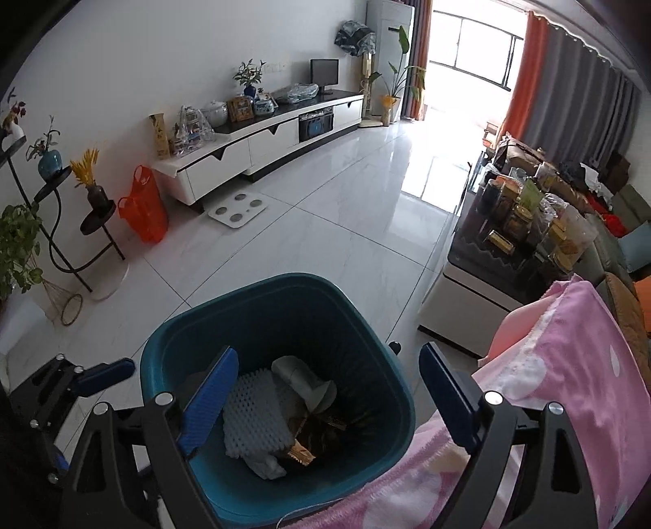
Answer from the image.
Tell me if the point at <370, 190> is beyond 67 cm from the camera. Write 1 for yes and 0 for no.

1

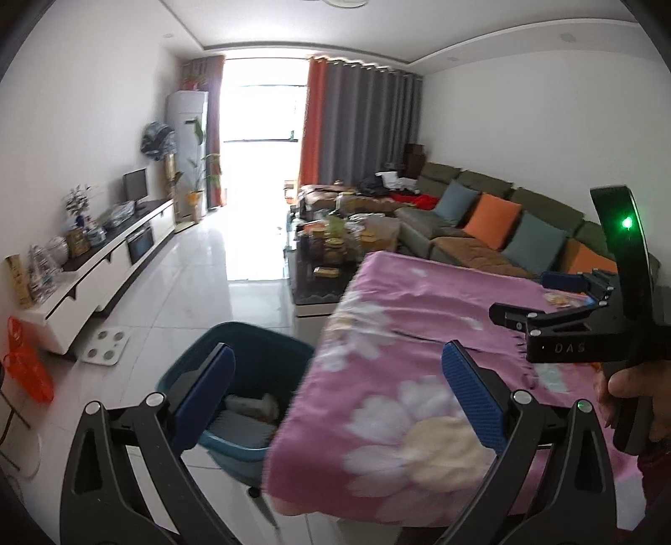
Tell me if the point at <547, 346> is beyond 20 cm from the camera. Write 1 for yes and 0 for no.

0

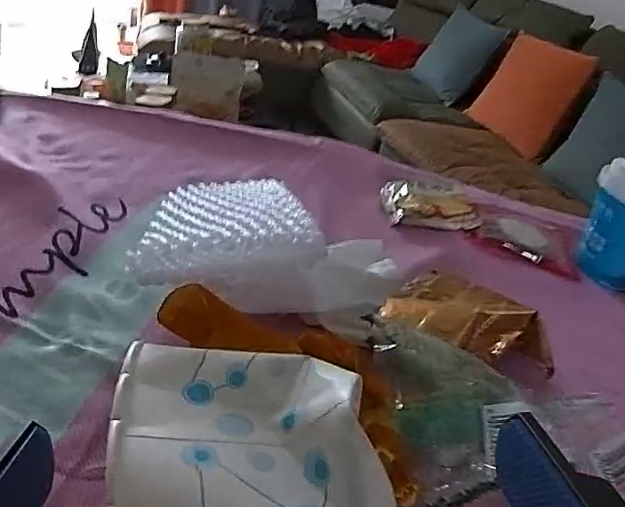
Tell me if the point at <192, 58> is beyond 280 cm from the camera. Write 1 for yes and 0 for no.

0

